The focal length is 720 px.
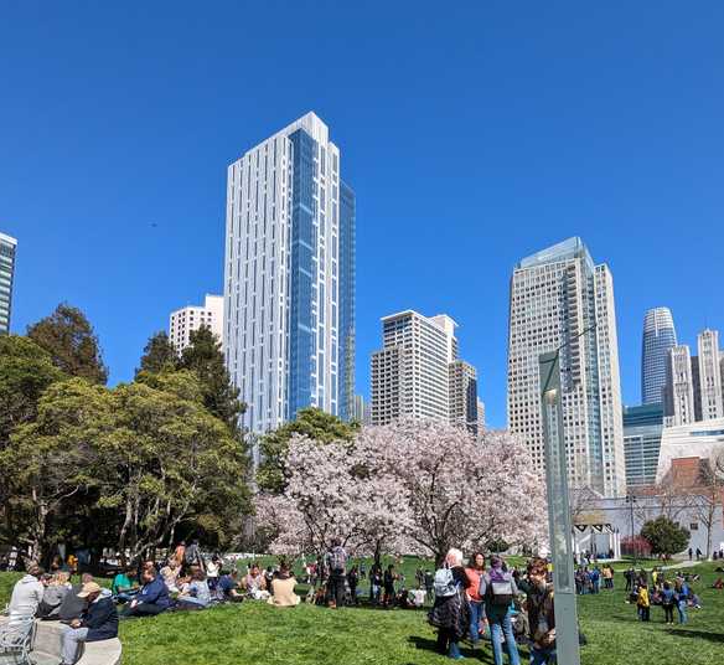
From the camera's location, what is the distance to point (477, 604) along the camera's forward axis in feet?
39.9

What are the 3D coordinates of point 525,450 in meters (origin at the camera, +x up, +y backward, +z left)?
(-4.80, -28.91, -6.60)

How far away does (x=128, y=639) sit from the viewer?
1200 centimetres

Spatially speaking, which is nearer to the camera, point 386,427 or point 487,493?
point 487,493

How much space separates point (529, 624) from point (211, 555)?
36.8m

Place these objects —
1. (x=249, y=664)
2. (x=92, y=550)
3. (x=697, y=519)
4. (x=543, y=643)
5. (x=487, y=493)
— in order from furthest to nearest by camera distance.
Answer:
1. (x=697, y=519)
2. (x=92, y=550)
3. (x=487, y=493)
4. (x=249, y=664)
5. (x=543, y=643)

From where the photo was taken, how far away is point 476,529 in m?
26.3

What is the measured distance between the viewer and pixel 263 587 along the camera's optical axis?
21.1m

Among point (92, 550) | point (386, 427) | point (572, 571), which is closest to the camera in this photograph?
point (572, 571)

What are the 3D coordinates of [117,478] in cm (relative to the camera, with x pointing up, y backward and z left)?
(-639, -3166, 1072)

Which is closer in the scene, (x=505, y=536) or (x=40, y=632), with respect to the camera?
(x=40, y=632)

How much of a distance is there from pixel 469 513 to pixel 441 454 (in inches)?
91.0

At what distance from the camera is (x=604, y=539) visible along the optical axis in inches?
3025

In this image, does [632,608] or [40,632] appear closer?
[40,632]

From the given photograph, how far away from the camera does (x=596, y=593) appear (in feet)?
119

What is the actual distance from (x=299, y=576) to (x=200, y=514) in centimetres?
1563

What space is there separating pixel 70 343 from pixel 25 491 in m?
16.8

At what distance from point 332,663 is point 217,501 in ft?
89.5

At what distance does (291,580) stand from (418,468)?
457 inches

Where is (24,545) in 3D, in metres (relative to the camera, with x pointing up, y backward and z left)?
(-10.48, -35.73, 16.63)

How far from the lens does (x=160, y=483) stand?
29.5 metres

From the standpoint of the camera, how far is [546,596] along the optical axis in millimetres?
9208

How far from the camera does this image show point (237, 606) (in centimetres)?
1444
